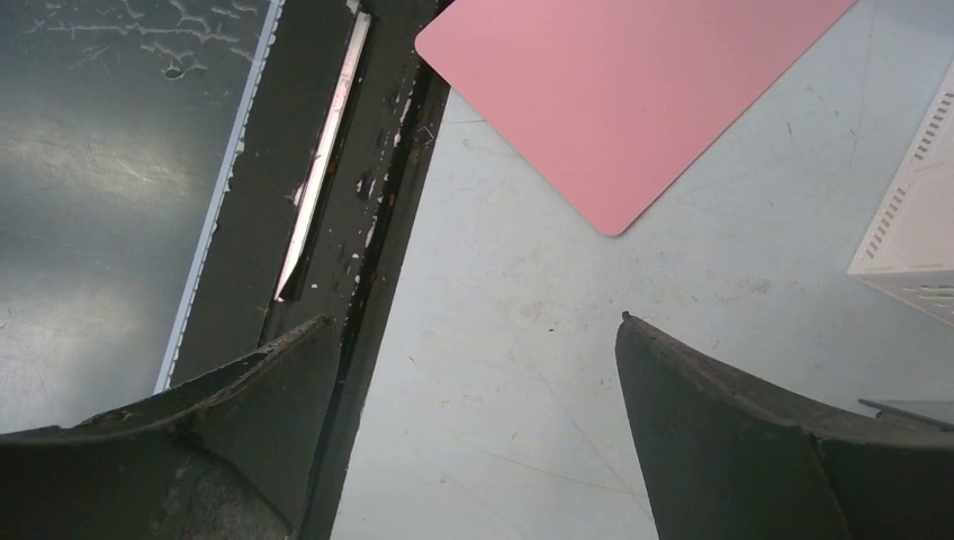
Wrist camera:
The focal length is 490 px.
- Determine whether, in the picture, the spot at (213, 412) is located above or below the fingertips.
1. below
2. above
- 1
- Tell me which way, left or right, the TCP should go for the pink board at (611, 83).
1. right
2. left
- 1
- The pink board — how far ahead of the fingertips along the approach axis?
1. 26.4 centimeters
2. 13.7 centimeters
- 1
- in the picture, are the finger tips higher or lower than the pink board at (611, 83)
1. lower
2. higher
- 1
